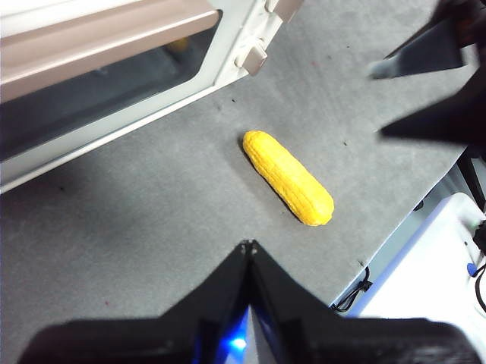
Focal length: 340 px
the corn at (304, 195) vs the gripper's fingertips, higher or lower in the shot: higher
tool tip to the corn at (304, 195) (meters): 0.256
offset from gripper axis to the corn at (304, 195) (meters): 0.059 right, 0.072 down
